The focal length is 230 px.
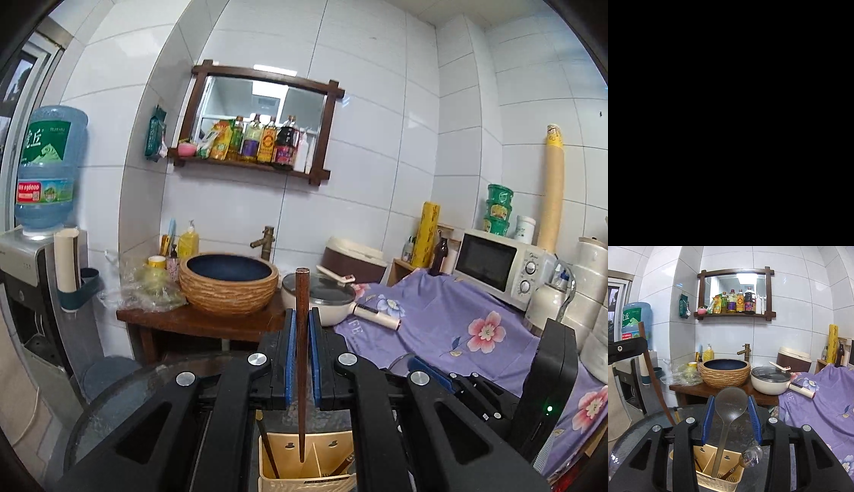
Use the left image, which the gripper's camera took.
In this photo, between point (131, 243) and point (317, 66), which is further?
point (317, 66)

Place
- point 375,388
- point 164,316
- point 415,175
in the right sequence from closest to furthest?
point 375,388 < point 164,316 < point 415,175

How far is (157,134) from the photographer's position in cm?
64.3

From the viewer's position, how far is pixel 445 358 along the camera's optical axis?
2.146ft

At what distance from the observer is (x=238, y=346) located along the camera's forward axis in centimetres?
73.6

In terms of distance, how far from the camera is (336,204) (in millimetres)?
1159

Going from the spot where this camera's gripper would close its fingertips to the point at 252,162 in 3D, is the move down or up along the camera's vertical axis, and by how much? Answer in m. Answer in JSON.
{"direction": "up", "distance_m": 0.437}

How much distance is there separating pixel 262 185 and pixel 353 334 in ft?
2.513

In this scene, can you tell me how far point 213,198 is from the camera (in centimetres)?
102.0

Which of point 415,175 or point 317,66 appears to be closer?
point 317,66

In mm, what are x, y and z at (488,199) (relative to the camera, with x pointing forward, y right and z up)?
(823, 870, 258)

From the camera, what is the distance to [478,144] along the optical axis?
34.35 inches

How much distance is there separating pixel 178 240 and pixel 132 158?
1.639 feet

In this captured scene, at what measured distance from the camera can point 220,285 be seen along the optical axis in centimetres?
68.6

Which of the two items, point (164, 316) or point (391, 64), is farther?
point (391, 64)

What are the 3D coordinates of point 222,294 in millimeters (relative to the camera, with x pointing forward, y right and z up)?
(694, -257, -124)

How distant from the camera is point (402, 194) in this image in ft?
4.025

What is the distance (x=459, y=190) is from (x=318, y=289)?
0.965 metres

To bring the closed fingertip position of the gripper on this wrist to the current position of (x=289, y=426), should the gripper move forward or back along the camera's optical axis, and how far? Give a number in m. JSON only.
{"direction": "forward", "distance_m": 0.252}

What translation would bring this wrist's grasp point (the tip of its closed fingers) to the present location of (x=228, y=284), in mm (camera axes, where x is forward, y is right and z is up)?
(566, -237, -57)

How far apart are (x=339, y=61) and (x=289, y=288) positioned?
48.16 inches

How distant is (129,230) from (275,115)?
84.0 cm

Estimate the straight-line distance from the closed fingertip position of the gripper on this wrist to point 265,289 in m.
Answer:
0.671

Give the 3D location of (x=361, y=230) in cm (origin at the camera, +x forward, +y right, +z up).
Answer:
(122.2, 30.5, 13.2)

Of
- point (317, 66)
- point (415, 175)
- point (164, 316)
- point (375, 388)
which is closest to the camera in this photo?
point (375, 388)

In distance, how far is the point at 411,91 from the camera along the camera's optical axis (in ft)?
3.520

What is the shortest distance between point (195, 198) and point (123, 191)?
0.427m
